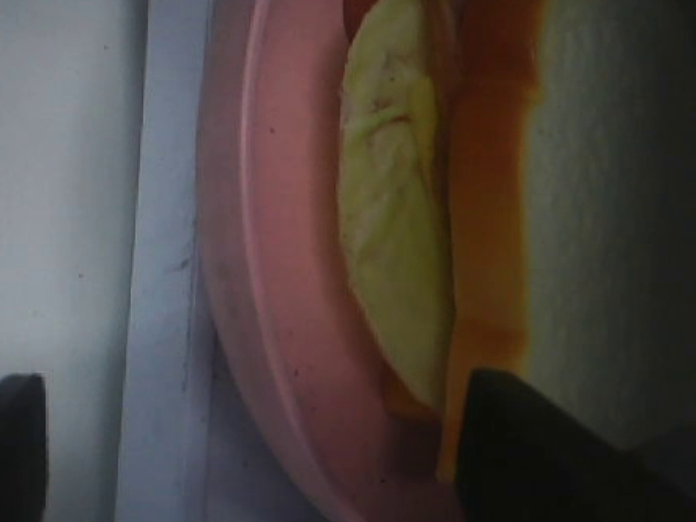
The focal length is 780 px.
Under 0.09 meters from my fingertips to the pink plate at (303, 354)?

Yes

